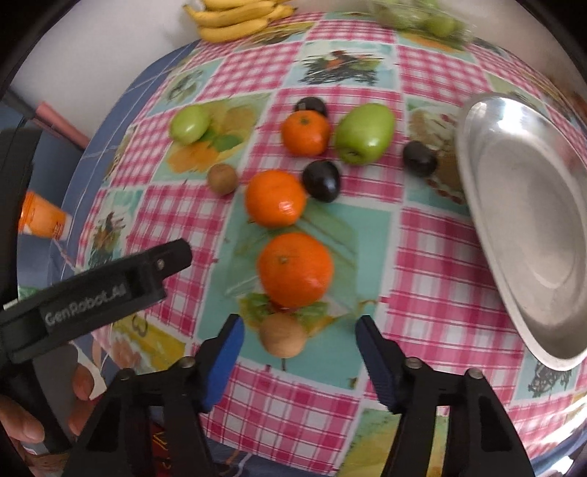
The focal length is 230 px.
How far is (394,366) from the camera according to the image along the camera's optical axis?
73mm

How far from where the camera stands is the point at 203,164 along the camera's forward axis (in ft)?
0.596

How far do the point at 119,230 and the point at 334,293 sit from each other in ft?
0.782

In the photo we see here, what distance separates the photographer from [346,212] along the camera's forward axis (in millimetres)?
140

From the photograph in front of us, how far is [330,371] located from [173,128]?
241 millimetres

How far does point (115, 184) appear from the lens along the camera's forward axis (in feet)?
0.743

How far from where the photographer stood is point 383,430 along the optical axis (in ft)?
0.335

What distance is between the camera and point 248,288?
5.69 inches

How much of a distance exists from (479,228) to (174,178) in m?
0.246

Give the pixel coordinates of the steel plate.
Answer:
(532, 228)

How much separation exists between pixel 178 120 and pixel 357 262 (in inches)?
8.00

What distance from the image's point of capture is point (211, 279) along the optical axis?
15.2 cm

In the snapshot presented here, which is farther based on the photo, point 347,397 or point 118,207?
point 118,207

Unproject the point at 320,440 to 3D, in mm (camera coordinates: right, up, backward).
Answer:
(15, -115, -108)

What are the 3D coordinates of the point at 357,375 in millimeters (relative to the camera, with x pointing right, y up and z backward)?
(35, -69, -117)

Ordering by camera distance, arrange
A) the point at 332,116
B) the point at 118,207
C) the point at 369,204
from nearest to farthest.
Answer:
the point at 369,204 < the point at 332,116 < the point at 118,207

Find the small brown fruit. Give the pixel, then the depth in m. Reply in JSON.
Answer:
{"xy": [283, 339], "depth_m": 0.110}

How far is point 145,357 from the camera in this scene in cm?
15.2

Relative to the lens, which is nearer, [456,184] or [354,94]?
[456,184]
